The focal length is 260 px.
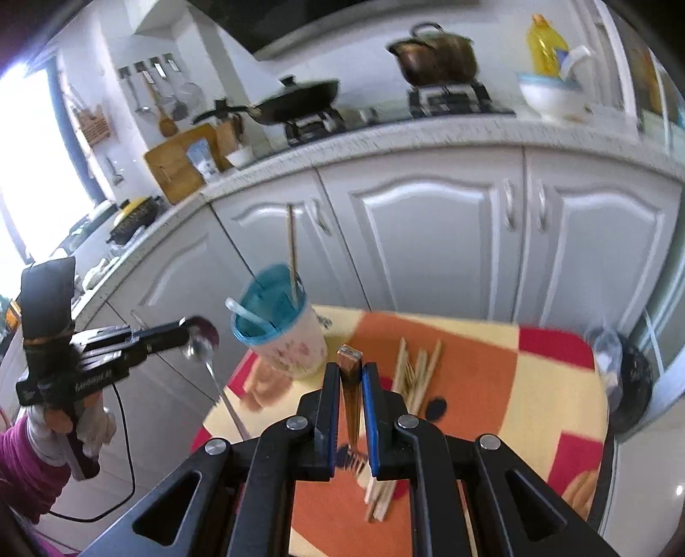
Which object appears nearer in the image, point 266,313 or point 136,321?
point 266,313

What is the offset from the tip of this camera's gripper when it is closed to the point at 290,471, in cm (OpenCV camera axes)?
(-1.5, 0.8, -7.0)

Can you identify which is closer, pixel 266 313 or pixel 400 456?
pixel 400 456

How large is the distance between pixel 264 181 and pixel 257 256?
31.7 centimetres

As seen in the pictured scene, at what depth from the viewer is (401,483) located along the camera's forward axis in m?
0.249

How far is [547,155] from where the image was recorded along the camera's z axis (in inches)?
12.34

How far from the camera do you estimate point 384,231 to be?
61.3cm

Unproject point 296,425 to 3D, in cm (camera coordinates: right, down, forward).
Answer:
(-1.5, 3.7, 7.4)

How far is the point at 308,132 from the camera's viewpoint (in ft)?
2.351

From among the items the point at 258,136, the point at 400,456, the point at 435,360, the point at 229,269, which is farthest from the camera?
the point at 258,136

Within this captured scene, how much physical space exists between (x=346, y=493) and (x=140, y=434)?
0.764 m

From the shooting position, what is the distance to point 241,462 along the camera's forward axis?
0.061m

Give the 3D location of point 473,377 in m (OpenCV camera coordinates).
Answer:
(0.171, 0.098, 0.312)

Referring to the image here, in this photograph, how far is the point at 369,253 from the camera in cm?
68.5

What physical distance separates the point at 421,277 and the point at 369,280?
0.514 ft

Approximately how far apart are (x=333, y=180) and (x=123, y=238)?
870 millimetres

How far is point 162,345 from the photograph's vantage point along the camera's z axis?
7.36 inches

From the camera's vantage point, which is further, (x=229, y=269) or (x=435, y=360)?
(x=229, y=269)

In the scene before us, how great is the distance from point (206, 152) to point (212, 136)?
0.139m

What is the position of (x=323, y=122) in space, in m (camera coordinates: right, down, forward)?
(-0.072, -0.603, 0.727)

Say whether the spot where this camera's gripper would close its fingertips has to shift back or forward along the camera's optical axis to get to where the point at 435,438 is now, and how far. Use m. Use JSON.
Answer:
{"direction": "back", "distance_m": 0.064}

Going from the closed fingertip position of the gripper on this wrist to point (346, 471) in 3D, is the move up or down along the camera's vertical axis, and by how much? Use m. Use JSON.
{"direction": "down", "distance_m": 0.170}

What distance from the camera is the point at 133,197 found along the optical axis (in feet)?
2.908

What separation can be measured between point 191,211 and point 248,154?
1.219 ft

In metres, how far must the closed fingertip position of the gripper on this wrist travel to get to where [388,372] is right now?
0.252

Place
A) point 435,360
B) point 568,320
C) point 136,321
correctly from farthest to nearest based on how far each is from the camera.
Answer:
point 136,321, point 568,320, point 435,360

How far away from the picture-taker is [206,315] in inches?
32.15
